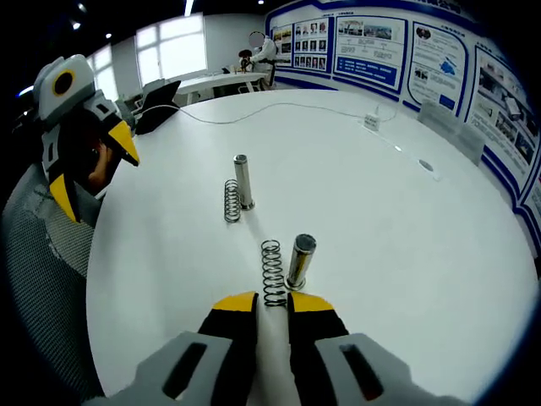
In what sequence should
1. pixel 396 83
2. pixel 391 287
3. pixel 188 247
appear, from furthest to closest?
pixel 396 83 > pixel 188 247 > pixel 391 287

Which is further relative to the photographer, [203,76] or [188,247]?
[203,76]

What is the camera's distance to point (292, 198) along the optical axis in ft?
0.64

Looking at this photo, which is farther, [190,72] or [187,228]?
[190,72]

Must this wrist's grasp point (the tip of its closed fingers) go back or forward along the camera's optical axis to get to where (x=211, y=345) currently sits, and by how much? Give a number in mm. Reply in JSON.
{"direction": "back", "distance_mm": 79}

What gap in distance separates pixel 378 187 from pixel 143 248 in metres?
0.29

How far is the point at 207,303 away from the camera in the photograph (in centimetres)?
11.6

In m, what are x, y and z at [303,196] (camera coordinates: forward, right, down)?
(0.195, 0.033, -0.013)

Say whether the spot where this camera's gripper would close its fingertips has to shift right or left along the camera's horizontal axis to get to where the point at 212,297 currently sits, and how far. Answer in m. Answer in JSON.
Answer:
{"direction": "left", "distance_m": 0.051}

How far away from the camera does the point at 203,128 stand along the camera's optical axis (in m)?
0.35

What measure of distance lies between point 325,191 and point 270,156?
0.327 ft

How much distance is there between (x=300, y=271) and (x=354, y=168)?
19.6 centimetres

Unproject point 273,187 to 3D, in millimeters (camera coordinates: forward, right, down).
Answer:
(207, -1, -25)

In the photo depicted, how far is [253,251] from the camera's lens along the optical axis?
149 mm

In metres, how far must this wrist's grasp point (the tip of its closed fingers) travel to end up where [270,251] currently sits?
0.04

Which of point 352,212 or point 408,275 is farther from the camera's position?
point 352,212

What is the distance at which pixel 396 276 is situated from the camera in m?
0.13

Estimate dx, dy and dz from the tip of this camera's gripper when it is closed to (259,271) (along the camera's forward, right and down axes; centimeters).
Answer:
(1.1, -1.5, -1.2)

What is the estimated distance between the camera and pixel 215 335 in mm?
56

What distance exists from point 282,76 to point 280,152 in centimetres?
421.7

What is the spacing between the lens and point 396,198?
0.20 metres

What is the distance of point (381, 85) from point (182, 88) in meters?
2.36

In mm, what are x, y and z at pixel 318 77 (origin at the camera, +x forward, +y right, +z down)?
(2425, 775, -2299)

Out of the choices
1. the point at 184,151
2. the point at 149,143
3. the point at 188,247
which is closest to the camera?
the point at 188,247

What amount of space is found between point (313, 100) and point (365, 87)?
2.06 metres

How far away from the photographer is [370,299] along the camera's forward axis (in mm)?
115

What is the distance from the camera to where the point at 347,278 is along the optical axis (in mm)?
130
